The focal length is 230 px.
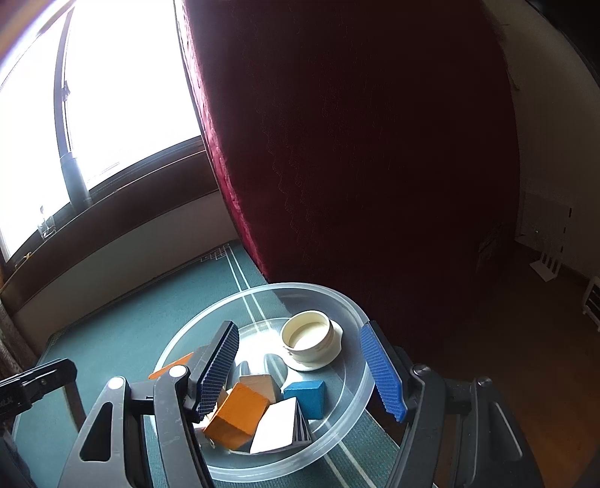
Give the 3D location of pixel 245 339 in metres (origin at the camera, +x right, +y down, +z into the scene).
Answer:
(-0.067, 0.090, 0.261)

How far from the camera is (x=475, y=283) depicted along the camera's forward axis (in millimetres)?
809

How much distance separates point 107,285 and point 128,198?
260mm

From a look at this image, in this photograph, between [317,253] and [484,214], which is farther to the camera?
[484,214]

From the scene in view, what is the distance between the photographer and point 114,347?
303mm

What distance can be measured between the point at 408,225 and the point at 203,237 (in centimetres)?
51.0

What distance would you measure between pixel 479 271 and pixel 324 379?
968 mm

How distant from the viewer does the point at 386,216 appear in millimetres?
432

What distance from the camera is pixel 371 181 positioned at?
15.37 inches

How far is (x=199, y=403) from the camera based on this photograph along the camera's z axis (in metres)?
0.062

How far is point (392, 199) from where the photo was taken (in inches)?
16.76

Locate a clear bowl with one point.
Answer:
(352, 405)

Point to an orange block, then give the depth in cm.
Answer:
(240, 420), 13.3 cm

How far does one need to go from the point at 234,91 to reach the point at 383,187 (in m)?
0.312

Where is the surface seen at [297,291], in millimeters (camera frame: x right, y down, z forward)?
(-5, 32, 271)

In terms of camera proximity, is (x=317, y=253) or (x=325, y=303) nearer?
(x=325, y=303)

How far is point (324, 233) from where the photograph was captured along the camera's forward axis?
39.0 cm

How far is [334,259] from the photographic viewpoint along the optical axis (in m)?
0.415

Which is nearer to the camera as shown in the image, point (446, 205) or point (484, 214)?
point (446, 205)
